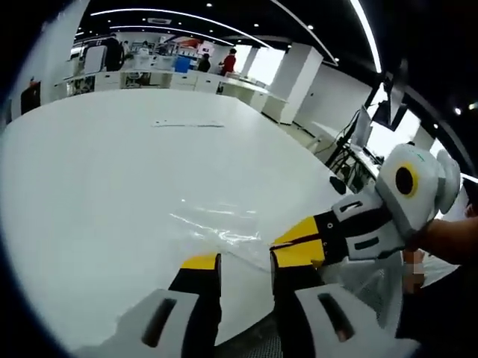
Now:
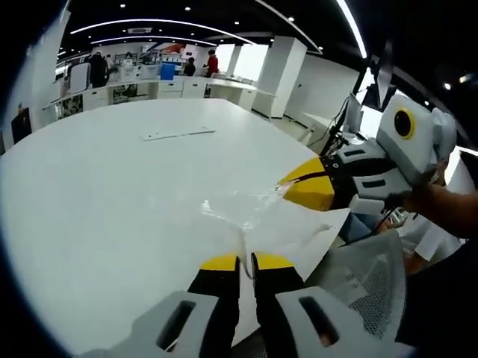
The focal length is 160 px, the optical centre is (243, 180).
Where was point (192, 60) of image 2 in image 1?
[207, 56]
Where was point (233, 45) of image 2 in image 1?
[250, 47]
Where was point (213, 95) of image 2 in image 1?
[225, 92]
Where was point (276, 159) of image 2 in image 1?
[282, 162]
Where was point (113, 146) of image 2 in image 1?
[119, 128]
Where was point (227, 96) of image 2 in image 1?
[239, 96]
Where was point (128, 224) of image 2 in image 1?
[124, 208]
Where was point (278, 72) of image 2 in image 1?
[292, 79]
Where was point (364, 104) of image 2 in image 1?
[374, 119]
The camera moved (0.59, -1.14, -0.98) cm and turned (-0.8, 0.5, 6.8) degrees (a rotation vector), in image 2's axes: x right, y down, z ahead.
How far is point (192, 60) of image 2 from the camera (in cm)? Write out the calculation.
Match in image 1: (207, 56)
Lens distortion: too large to triangulate
Depth by eye ≈ 309.2 cm
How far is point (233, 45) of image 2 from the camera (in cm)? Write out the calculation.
Match in image 1: (250, 47)
Lens distortion: too large to triangulate
Depth by eye ≈ 466.5 cm
